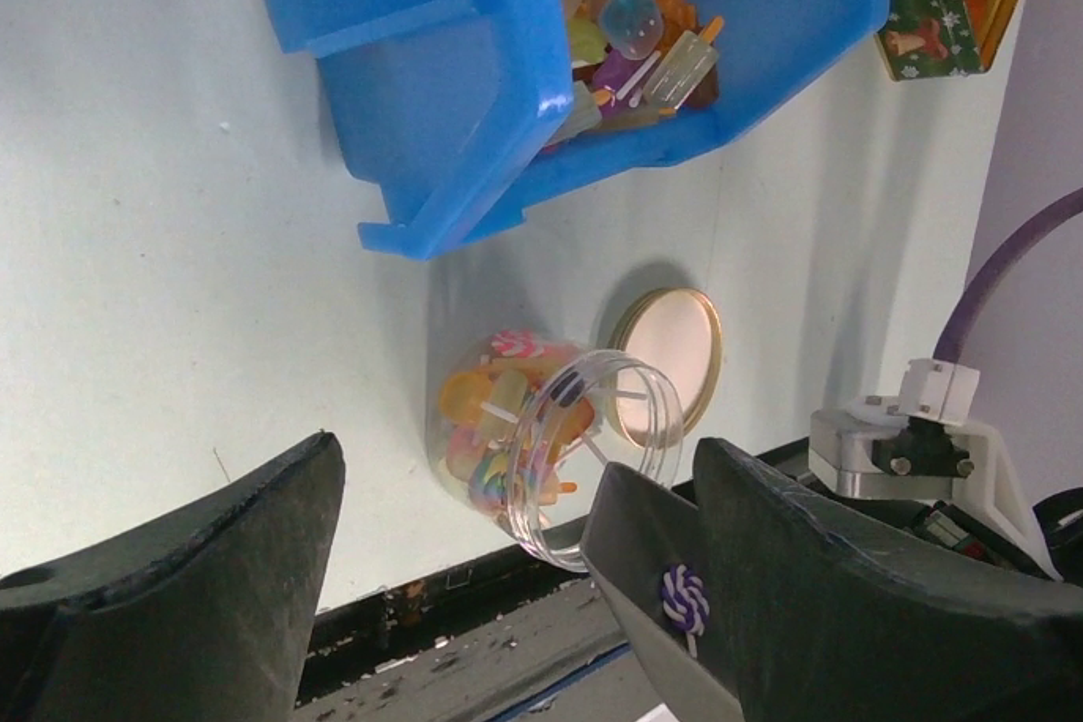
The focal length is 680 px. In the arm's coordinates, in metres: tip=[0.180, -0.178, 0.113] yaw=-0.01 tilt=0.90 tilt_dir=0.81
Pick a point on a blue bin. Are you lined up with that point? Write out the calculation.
Blue bin: at (443, 62)
Spot straight below the gripper: (306, 356)
Offset right in the picture ≈ 0.004 m
Offset up in the picture ≈ 0.083 m
Picture right, in the arm's axes = (cos(yaw), sin(yaw)) = (cos(-0.01), sin(-0.01)) = (1.000, -0.010)
Picture up, in the arm's axes = (-sin(yaw), cos(yaw)) = (0.010, 1.000)
Move = offset right × picture right + offset up × picture up = 0.004 × (1.000, -0.010) + 0.083 × (0.010, 1.000) = (0.005, 0.083) m
New position = tip + move = (0.180, -0.178) + (0.005, 0.083) = (0.185, -0.095) m
Distance to move = √(0.005² + 0.083²) = 0.083 m
Lined up (within 0.02 m)? 0.083 ≥ 0.02, so no
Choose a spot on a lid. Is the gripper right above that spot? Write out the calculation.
Lid: at (666, 333)
Spot straight below the gripper: (306, 356)
Offset right in the picture ≈ 0.192 m
Offset up in the picture ≈ -0.020 m (measured in the arm's xy plane; from this camera angle, the point appears above the landing spot)
Picture right, in the arm's axes = (cos(yaw), sin(yaw)) = (cos(-0.01), sin(-0.01)) = (1.000, -0.010)
Picture up, in the arm's axes = (-sin(yaw), cos(yaw)) = (0.010, 1.000)
Move = offset right × picture right + offset up × picture up = 0.192 × (1.000, -0.010) + (-0.020) × (0.010, 1.000) = (0.192, -0.022) m
New position = tip + move = (0.180, -0.178) + (0.192, -0.022) = (0.372, -0.200) m
Distance to move = √(0.192² + (-0.022)²) = 0.193 m
Lined up (within 0.02 m)? 0.193 ≥ 0.02, so no
